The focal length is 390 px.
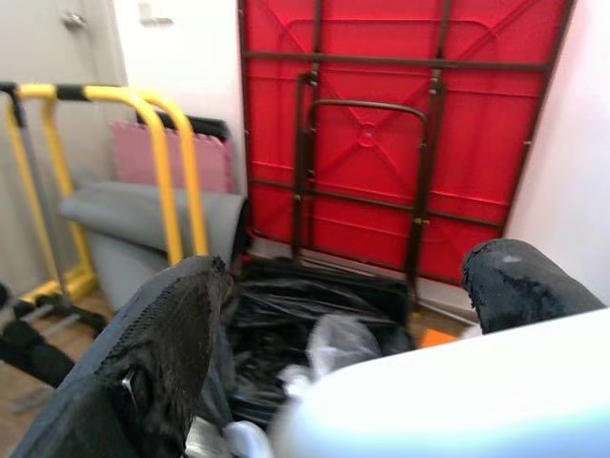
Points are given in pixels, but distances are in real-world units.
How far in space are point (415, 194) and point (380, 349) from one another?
0.484 meters

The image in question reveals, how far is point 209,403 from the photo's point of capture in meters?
0.840

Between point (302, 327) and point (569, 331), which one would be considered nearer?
point (569, 331)

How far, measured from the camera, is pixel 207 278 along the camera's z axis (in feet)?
0.295

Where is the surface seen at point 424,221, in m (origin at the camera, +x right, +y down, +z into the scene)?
(0.356, -0.009, 1.149)

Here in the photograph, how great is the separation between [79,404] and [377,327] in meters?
0.910

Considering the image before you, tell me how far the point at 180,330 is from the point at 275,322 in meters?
0.951

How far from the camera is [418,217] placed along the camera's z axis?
1.145 metres

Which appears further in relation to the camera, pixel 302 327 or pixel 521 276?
pixel 302 327

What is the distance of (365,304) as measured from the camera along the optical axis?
3.307 ft

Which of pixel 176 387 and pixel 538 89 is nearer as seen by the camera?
pixel 176 387

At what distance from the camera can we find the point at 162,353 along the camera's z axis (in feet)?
0.228

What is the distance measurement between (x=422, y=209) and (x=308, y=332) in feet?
1.583

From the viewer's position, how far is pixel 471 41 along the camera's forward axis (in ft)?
3.178

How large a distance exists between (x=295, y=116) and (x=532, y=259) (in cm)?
114.5

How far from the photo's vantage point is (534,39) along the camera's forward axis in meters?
0.916

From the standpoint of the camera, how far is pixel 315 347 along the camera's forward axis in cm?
89.1

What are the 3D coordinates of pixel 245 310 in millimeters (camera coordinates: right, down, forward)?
(-152, 220, 997)

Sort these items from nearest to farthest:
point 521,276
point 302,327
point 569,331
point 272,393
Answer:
point 569,331
point 521,276
point 272,393
point 302,327

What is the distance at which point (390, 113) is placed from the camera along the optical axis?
1105 millimetres

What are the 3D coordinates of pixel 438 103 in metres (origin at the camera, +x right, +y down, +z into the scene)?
(0.360, -0.325, 1.036)

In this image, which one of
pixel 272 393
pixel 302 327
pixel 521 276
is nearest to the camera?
pixel 521 276

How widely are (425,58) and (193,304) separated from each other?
110.1 centimetres
